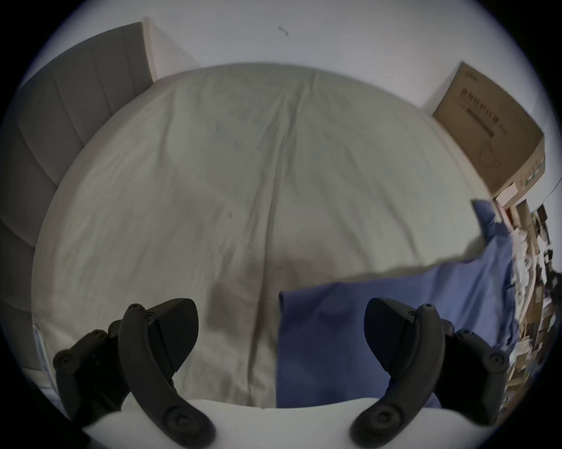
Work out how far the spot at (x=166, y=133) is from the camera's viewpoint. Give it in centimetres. 15.1
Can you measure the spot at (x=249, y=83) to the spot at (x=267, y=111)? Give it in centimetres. 11.5
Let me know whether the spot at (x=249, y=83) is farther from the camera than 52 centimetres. no
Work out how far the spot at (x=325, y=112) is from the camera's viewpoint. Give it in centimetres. 17.3
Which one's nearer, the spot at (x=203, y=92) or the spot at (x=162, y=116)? spot at (x=162, y=116)
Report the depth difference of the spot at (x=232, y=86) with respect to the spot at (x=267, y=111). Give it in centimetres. 3.7
